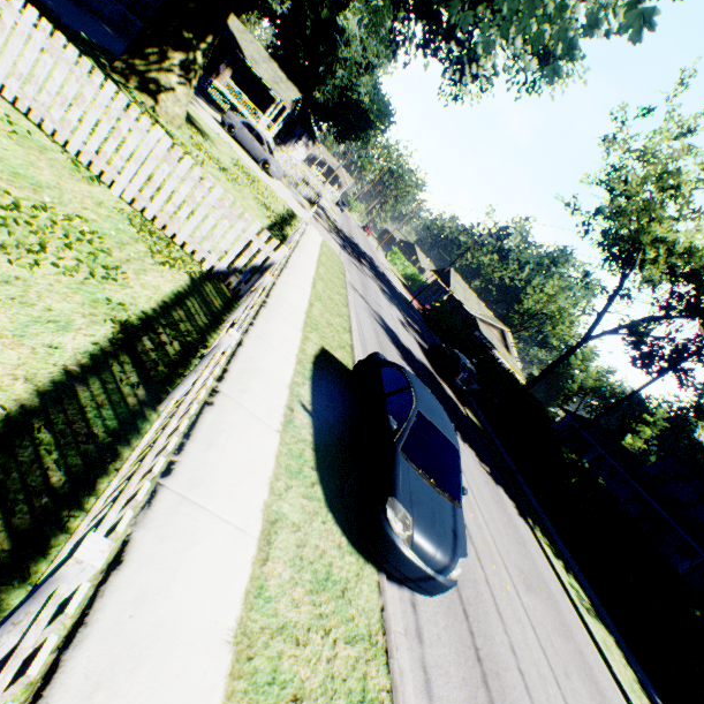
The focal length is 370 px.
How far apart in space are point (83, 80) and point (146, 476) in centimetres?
736

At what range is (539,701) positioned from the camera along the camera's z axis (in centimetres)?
598

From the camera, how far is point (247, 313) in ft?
16.1

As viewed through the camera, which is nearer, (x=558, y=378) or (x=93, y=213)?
(x=93, y=213)

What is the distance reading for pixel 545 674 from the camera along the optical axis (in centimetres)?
671

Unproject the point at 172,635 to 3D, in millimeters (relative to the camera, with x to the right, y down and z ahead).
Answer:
(-1318, 2074, 2688)

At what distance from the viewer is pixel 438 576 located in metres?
4.91

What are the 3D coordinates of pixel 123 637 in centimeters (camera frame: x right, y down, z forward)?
(-154, 192, 247)

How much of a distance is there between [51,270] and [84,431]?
7.53ft

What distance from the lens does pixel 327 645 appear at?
3.60 m

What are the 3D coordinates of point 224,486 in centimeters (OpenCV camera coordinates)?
(-139, 146, 398)

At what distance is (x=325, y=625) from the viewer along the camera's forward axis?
12.3 feet

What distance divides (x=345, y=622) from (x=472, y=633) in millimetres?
3164

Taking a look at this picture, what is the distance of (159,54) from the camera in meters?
12.9

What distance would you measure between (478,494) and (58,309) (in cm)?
1114

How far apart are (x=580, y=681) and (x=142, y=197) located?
42.4ft

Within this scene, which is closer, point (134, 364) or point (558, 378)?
point (134, 364)

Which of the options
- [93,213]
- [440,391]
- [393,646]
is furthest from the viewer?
[440,391]

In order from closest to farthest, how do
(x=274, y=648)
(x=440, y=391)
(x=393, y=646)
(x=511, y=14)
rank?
(x=274, y=648) < (x=393, y=646) < (x=511, y=14) < (x=440, y=391)

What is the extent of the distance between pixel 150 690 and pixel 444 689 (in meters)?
3.80

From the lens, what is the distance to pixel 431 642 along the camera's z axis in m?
4.98

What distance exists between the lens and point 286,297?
9.93 meters

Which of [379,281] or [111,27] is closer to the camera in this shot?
[111,27]
